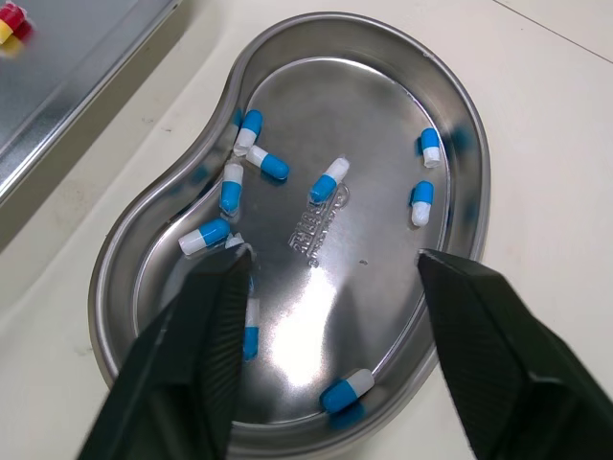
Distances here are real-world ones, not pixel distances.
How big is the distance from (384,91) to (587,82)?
127 millimetres

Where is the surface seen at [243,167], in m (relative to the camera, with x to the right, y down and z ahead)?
(-0.027, -0.026, 0.157)

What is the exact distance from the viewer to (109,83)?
0.470ft

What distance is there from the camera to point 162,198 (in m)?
0.133

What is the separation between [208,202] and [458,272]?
101mm

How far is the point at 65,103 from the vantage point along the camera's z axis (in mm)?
135

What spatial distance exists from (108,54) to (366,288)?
13.8 centimetres

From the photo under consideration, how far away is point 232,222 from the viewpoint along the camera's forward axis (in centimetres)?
15.1

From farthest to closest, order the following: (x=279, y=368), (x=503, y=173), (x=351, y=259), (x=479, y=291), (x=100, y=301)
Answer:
(x=503, y=173), (x=351, y=259), (x=279, y=368), (x=100, y=301), (x=479, y=291)

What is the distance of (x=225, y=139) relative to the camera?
0.146m

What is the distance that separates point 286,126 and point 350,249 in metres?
0.062

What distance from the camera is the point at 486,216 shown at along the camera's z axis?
0.492 ft

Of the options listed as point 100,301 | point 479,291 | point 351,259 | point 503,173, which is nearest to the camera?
point 479,291

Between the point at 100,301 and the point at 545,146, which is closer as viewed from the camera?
the point at 100,301

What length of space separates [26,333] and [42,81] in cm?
10.6

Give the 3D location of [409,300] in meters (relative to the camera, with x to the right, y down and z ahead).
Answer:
(0.041, 0.028, 0.152)

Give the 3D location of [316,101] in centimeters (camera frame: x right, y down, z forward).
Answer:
(0.4, -6.1, 17.8)

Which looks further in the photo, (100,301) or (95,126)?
(95,126)

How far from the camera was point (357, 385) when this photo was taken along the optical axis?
5.18 inches

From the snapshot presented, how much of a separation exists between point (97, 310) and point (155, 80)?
107 millimetres

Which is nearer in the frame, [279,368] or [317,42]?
[279,368]

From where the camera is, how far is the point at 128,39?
0.147m

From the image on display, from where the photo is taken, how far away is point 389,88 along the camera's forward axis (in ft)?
0.604
